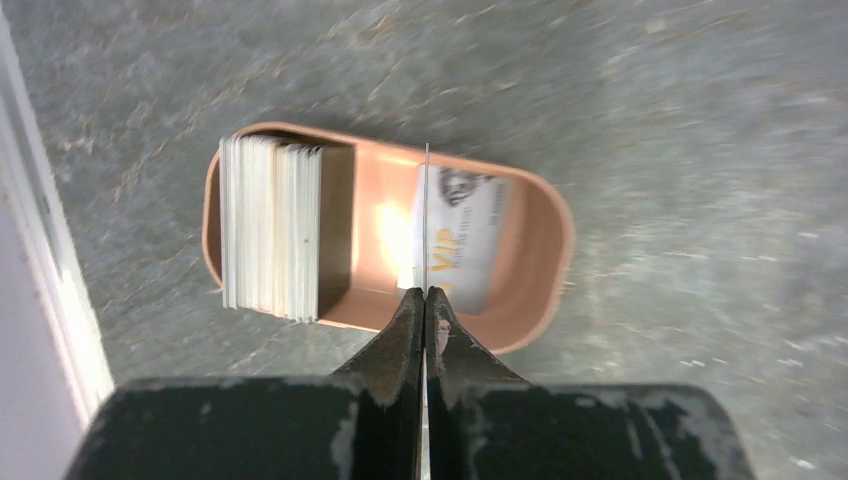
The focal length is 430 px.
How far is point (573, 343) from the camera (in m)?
0.278
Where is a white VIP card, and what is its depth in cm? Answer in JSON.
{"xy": [466, 195], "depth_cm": 25.4}
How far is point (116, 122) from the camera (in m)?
0.256
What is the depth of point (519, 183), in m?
0.250
